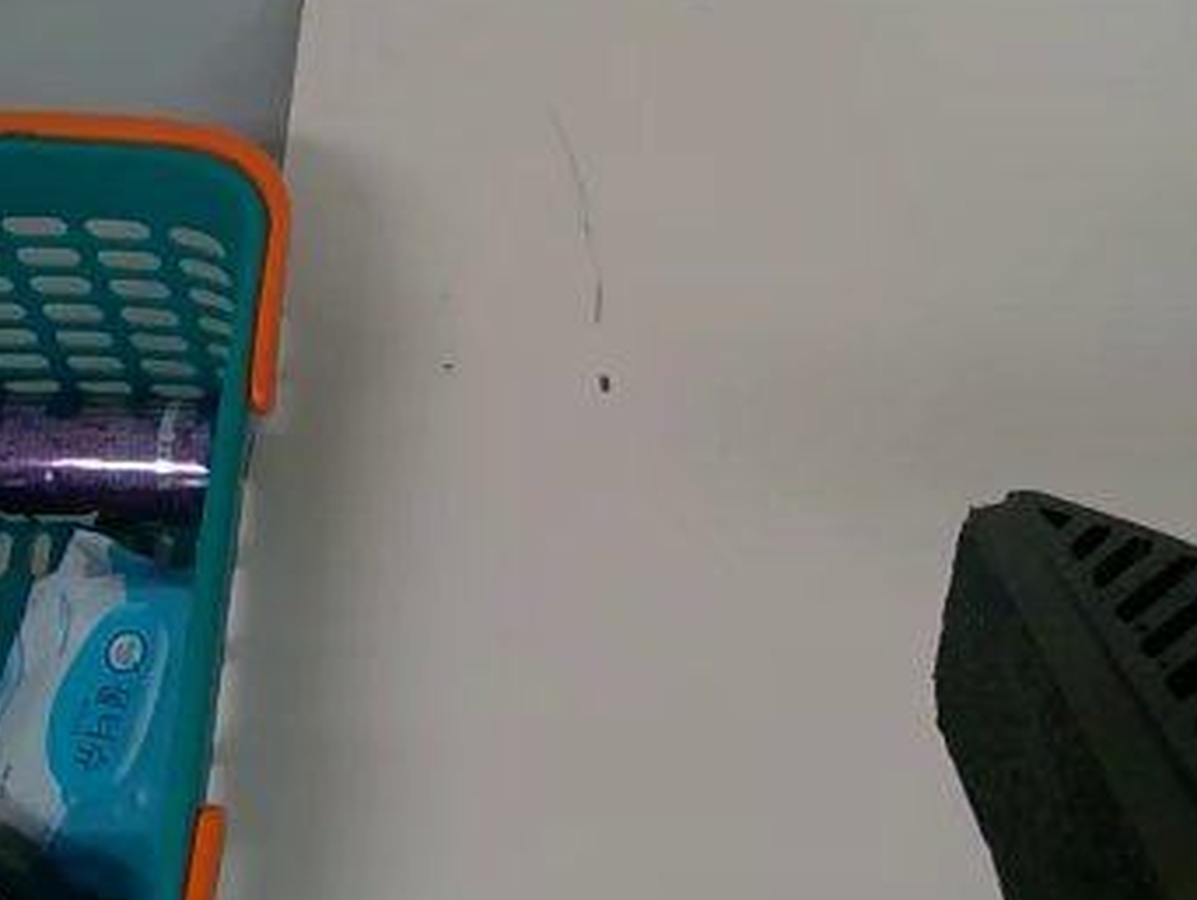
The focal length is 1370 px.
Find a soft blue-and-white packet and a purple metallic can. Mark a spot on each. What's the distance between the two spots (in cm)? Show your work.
Soft blue-and-white packet: at (96, 698), depth ≈ 54.8 cm
Purple metallic can: at (43, 453), depth ≈ 58.3 cm
Gap across the image ≈ 10.3 cm
Depth gap = 58.3 - 54.8 = 3.5 cm
Total distance = √(gap across the image² + depth gap²) = √(10.3² + 3.5²) = 10.9 cm
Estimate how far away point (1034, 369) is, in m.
0.508
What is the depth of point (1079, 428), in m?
0.496
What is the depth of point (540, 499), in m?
0.481
